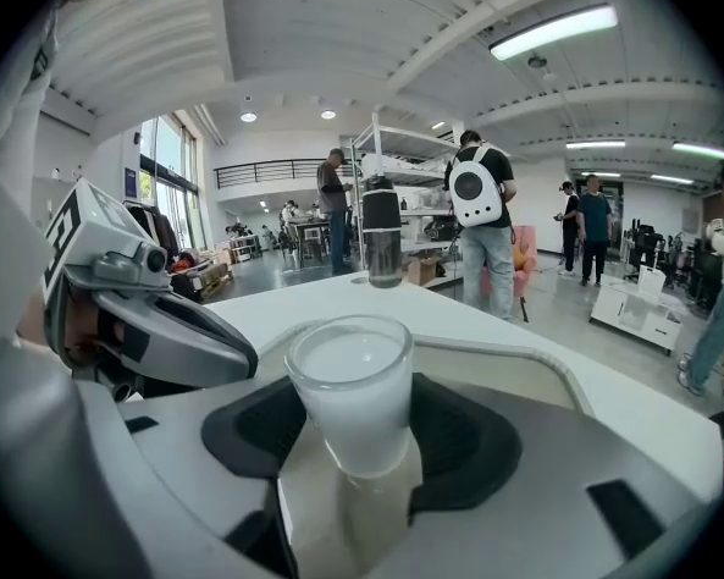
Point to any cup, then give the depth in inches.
(351, 395), 2.4 in

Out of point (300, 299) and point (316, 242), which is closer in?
Point (300, 299)

